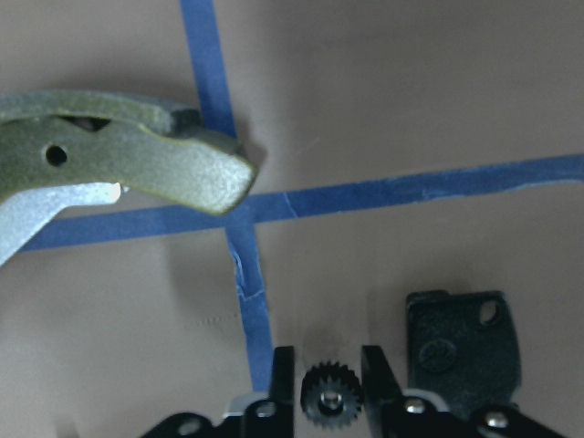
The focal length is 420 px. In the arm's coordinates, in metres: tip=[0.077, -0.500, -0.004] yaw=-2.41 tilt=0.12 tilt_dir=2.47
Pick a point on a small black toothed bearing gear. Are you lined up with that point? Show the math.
Small black toothed bearing gear: at (330, 400)
Where the gripper would land: (327, 372)
Error right in the image ≈ 0.000 m
Error up in the image ≈ -0.003 m
Image right, in the arm's axes = (cos(yaw), sin(yaw)) = (cos(-2.41), sin(-2.41)) = (-0.744, -0.668)
Image up, in the arm's axes = (-sin(yaw), cos(yaw)) = (0.668, -0.744)
Move = error right × image right + error up × image up = 0.000 × (-0.744, -0.668) + (-0.003) × (0.668, -0.744) = (-0.002, 0.002) m
Goal = tip + move = (0.077, -0.500) + (-0.002, 0.002) = (0.075, -0.498) m
Distance to move = √((-0.002)² + 0.002²) = 0.003 m
Lined up (within 0.02 m)? 0.003 < 0.02, so yes
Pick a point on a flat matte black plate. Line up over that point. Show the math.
Flat matte black plate: at (464, 340)
Where the gripper would land: (327, 372)
Error right in the image ≈ 0.049 m
Error up in the image ≈ 0.015 m
Image right, in the arm's axes = (cos(yaw), sin(yaw)) = (cos(-2.41), sin(-2.41)) = (-0.744, -0.668)
Image up, in the arm's axes = (-sin(yaw), cos(yaw)) = (0.668, -0.744)
Move = error right × image right + error up × image up = 0.049 × (-0.744, -0.668) + 0.015 × (0.668, -0.744) = (-0.026, -0.044) m
Goal = tip + move = (0.077, -0.500) + (-0.026, -0.044) = (0.051, -0.544) m
Distance to move = √((-0.026)² + (-0.044)²) = 0.051 m
Lined up already (within 0.02 m)? 0.051 ≥ 0.02, so no
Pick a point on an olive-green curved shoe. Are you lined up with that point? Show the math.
Olive-green curved shoe: at (138, 169)
Where the gripper would land: (327, 372)
Error right in the image ≈ -0.056 m
Error up in the image ≈ 0.081 m
Image right, in the arm's axes = (cos(yaw), sin(yaw)) = (cos(-2.41), sin(-2.41)) = (-0.744, -0.668)
Image up, in the arm's axes = (-sin(yaw), cos(yaw)) = (0.668, -0.744)
Move = error right × image right + error up × image up = -0.056 × (-0.744, -0.668) + 0.081 × (0.668, -0.744) = (0.096, -0.023) m
Goal = tip + move = (0.077, -0.500) + (0.096, -0.023) = (0.173, -0.523) m
Distance to move = √(0.096² + (-0.023)²) = 0.099 m
Lined up (within 0.02 m)? 0.099 ≥ 0.02, so no
